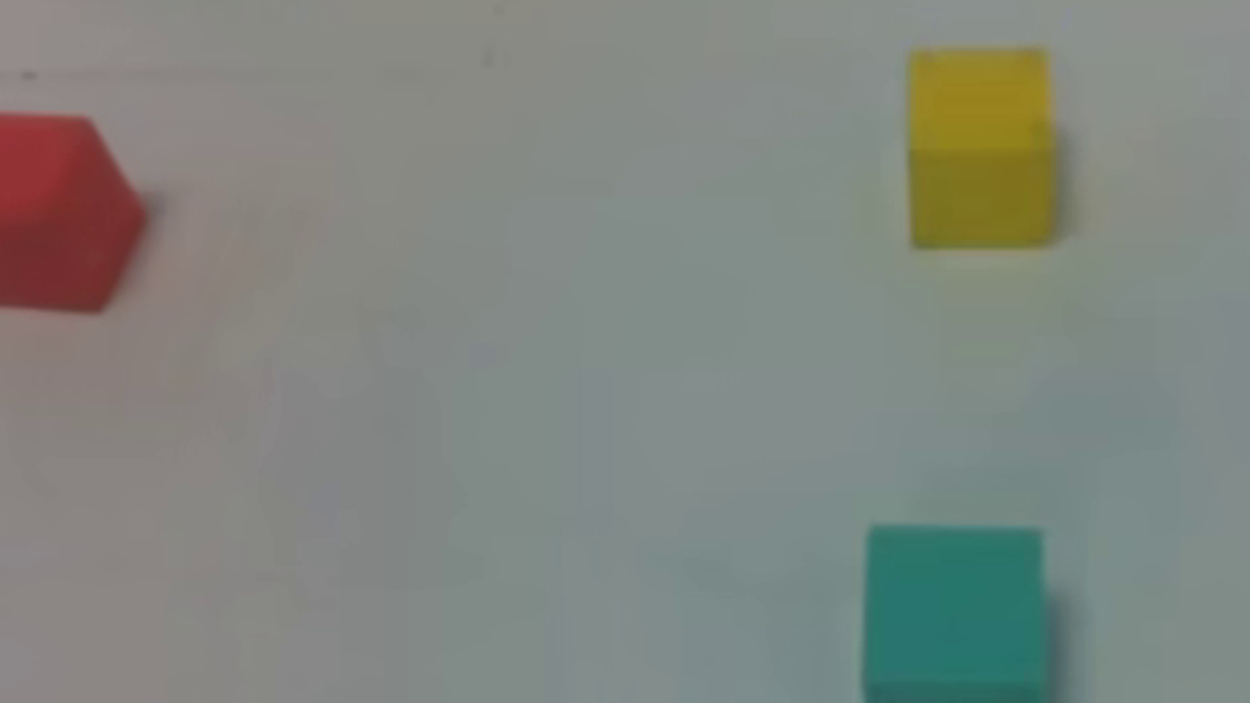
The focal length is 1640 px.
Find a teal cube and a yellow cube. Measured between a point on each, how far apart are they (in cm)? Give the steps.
Teal cube: at (957, 634), depth ≈ 36.0 cm
Yellow cube: at (976, 146), depth ≈ 44.5 cm
Difference across the image ≈ 12.6 cm
Depth difference = 44.5 - 36.0 = 8.5 cm
Straight-line distance = sqrt(difference across the image^2 + depth difference^2) = sqrt(12.6^2 + 8.5^2) = 15.2 cm
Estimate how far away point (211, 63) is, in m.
0.54
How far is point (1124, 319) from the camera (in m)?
0.46
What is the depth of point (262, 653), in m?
0.41
